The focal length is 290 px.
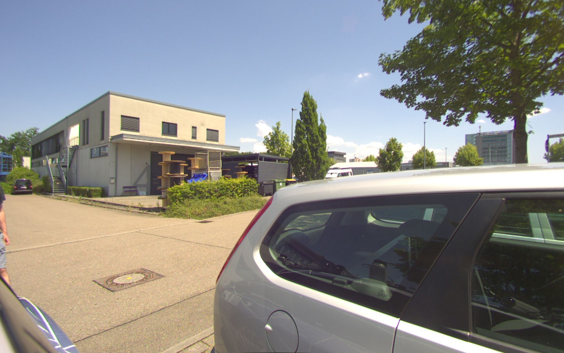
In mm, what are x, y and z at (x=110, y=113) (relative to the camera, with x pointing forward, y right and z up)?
(25962, -14820, 5354)

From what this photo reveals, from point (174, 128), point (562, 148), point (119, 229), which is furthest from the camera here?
point (174, 128)

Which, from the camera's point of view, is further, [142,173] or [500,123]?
[142,173]

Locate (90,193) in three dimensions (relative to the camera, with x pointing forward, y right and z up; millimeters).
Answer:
(25321, -16143, -1477)

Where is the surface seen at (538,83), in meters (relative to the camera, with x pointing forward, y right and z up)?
(6.96, 6.21, 2.13)

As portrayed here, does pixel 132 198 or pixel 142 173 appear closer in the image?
pixel 132 198

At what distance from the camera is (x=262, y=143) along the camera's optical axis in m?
35.6

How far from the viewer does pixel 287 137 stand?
34.5m

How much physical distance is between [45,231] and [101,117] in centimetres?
2238

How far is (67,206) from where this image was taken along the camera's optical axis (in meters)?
20.0

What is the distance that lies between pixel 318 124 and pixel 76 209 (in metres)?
20.1

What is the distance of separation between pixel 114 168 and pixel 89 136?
7.01 meters

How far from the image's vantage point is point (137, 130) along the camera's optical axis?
91.1ft

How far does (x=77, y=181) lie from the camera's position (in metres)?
33.1

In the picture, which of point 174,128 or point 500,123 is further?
point 174,128

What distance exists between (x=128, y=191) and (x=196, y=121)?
10021 millimetres

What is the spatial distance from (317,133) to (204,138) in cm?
1348

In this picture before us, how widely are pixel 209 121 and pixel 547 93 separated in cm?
2970

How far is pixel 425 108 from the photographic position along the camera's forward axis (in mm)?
10816

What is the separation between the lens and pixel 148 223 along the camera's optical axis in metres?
10.4

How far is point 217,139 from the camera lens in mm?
34288

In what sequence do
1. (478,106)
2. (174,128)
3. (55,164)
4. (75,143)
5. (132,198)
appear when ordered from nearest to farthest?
1. (478,106)
2. (132,198)
3. (174,128)
4. (75,143)
5. (55,164)

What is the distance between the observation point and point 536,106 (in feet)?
25.4
